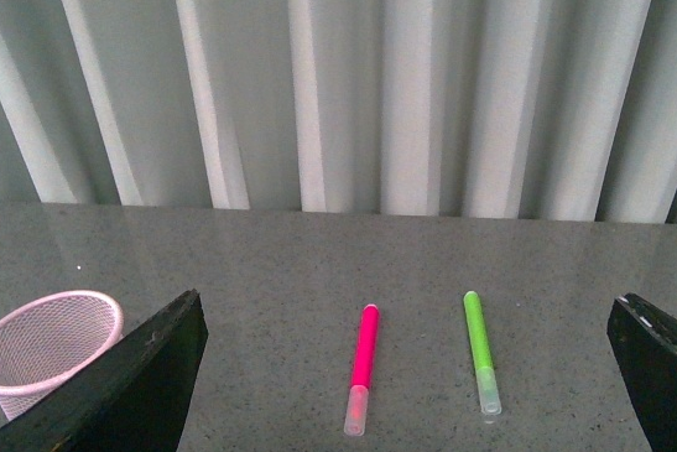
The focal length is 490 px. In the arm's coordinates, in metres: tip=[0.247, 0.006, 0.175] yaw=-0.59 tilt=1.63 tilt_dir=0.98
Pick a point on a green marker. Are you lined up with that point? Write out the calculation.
Green marker: at (480, 353)
Going straight down, the gripper lands: below the picture
Gap right in the picture ≈ 0.090 m
Gap up in the picture ≈ 0.242 m
Picture right, in the arm's axes = (cos(yaw), sin(yaw)) = (cos(-0.59), sin(-0.59)) = (0.831, -0.556)
Picture up, in the arm's axes = (-sin(yaw), cos(yaw)) = (0.556, 0.831)
Move = gap right × picture right + gap up × picture up = 0.090 × (0.831, -0.556) + 0.242 × (0.556, 0.831) = (0.209, 0.151) m
Target = tip + move = (0.247, 0.006) + (0.209, 0.151) = (0.456, 0.157) m
Length of the move = √(0.209² + 0.151²) = 0.258 m
Lined up (within 0.02 m)? 0.258 ≥ 0.02, so no
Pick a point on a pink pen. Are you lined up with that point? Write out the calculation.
Pink pen: at (360, 367)
Going straight down, the gripper lands: below the picture
Gap right in the picture ≈ -0.014 m
Gap up in the picture ≈ 0.226 m
Picture right, in the arm's axes = (cos(yaw), sin(yaw)) = (cos(-0.59), sin(-0.59)) = (0.831, -0.556)
Picture up, in the arm's axes = (-sin(yaw), cos(yaw)) = (0.556, 0.831)
Move = gap right × picture right + gap up × picture up = -0.014 × (0.831, -0.556) + 0.226 × (0.556, 0.831) = (0.114, 0.196) m
Target = tip + move = (0.247, 0.006) + (0.114, 0.196) = (0.361, 0.202) m
Length of the move = √(0.114² + 0.196²) = 0.227 m
Lined up (within 0.02 m)? 0.227 ≥ 0.02, so no
